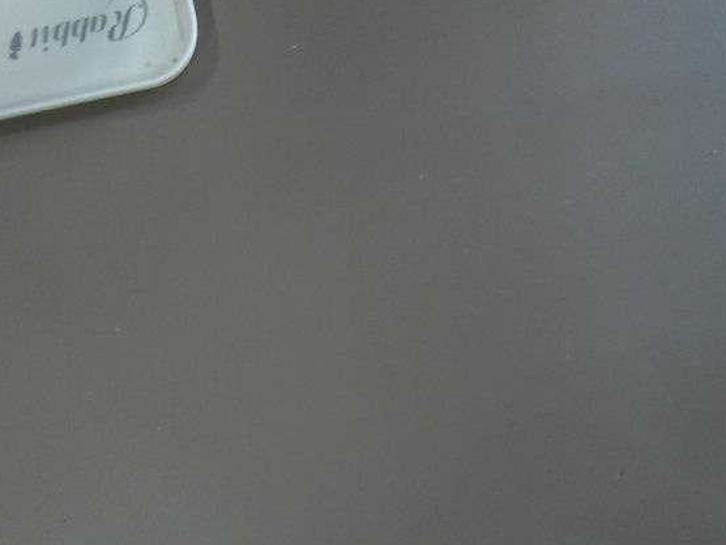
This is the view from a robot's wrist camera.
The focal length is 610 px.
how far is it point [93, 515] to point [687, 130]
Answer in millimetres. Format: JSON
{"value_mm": 445}
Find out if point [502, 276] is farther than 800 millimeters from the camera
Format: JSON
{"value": false}
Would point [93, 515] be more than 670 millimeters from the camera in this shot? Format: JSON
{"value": false}
